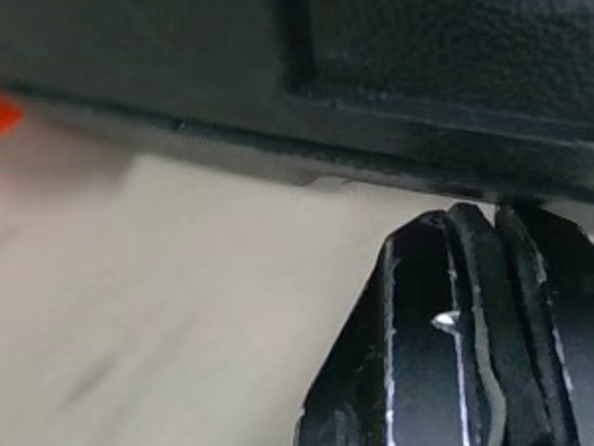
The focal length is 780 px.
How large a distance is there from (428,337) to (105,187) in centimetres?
5.8

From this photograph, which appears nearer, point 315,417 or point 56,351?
point 315,417

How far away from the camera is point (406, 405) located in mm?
61

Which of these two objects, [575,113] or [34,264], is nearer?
[575,113]

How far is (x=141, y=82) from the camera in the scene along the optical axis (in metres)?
0.075

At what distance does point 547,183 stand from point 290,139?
0.088ft

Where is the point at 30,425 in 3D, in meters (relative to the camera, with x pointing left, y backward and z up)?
(0.032, -0.103, -0.024)

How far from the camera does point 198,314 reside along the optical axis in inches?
4.06

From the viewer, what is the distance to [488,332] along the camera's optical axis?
2.75 inches

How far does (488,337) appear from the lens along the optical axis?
69mm

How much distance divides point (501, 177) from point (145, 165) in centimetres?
5.1

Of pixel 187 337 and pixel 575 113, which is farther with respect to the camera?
pixel 187 337

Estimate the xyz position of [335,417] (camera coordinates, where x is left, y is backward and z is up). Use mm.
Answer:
(-3, -64, -15)

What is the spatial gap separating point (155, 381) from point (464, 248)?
0.149ft

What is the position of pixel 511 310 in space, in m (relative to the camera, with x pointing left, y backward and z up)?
(-0.020, -0.073, -0.008)

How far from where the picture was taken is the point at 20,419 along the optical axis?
10.3 centimetres

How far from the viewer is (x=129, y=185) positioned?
0.108 meters

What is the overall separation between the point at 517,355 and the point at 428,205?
35 mm

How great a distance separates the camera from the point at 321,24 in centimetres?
6.2

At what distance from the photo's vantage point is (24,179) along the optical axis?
0.110 m
